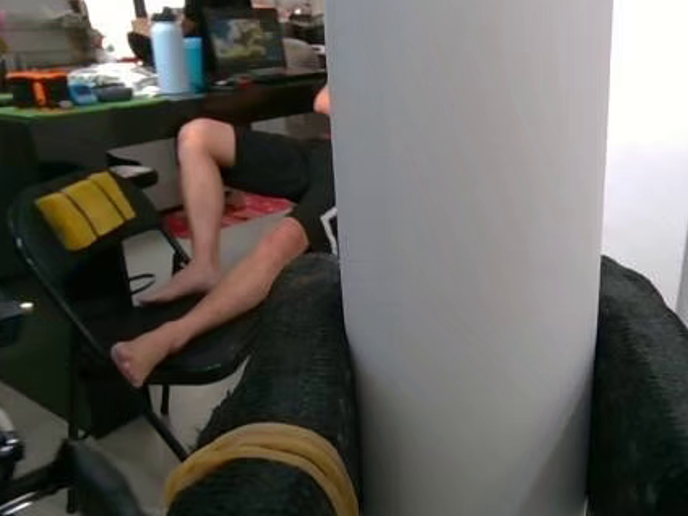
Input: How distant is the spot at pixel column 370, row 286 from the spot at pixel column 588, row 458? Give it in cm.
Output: 3.3 cm
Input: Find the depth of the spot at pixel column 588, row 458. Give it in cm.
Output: 7.5 cm
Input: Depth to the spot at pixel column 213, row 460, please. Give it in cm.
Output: 6.1 cm
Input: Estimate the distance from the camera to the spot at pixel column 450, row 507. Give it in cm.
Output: 7.3 cm
